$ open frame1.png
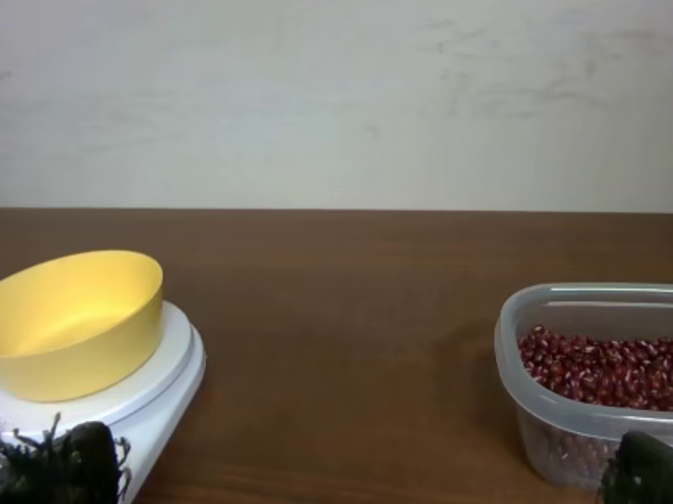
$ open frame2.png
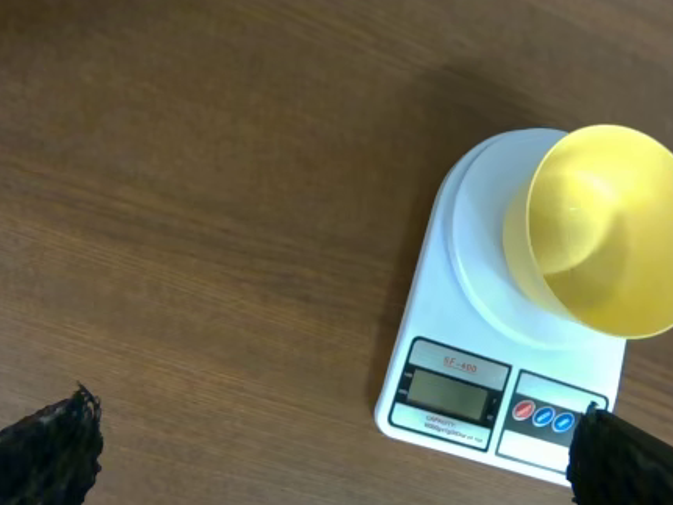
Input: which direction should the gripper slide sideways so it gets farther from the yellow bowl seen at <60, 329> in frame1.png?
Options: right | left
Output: right
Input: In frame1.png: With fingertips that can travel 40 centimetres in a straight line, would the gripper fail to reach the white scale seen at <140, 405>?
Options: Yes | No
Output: No
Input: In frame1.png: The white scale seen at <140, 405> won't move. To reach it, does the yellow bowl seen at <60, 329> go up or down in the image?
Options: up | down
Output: down
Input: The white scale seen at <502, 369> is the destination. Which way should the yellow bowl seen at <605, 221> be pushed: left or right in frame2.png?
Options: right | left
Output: left
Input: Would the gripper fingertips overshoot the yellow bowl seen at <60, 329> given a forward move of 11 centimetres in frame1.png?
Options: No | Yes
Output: No
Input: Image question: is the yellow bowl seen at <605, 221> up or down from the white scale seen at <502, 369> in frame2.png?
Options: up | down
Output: up
